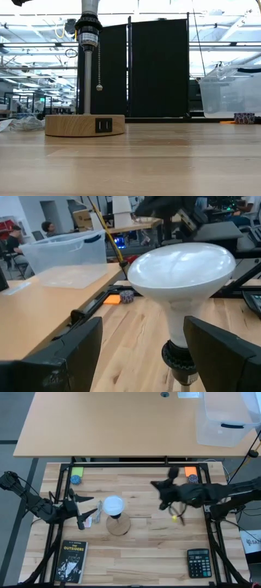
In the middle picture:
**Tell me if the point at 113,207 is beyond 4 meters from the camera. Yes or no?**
no

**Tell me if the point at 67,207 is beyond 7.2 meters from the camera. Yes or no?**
no

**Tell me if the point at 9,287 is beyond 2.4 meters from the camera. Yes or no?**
no

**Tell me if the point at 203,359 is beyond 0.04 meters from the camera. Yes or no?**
yes

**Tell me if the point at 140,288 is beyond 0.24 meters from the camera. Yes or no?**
no

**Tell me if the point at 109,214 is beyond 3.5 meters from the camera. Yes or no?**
no

